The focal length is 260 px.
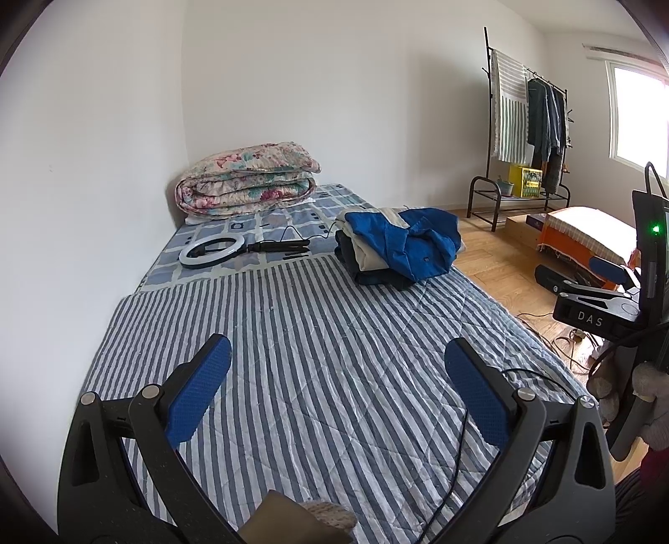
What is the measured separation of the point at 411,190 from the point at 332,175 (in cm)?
69.9

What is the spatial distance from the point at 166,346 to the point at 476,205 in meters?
2.596

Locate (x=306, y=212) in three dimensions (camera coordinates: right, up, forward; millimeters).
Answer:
(-138, 261, 1247)

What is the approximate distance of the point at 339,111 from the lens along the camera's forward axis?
5.332 feet

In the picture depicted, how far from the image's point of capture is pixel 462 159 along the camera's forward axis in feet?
6.703

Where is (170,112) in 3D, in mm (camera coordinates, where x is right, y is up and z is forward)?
(-958, 896, 1102)

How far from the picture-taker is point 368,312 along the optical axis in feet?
1.883

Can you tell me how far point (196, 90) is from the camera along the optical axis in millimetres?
1285

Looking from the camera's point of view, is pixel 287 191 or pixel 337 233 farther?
pixel 287 191

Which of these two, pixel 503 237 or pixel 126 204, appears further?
pixel 503 237

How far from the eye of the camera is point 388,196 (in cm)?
204.4

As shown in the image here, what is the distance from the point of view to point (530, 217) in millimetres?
1623

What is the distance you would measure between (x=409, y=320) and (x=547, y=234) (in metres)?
1.629

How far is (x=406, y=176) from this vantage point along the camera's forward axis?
2.001 meters

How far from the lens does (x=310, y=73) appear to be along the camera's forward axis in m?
1.438

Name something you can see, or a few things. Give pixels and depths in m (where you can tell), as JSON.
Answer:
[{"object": "ring light", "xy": [210, 251]}, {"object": "folded floral quilt", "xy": [246, 177], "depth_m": 1.204}, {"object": "striped bed cover", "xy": [317, 368], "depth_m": 0.443}]

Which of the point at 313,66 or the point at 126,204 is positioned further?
the point at 313,66

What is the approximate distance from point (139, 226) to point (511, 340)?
1.256 metres
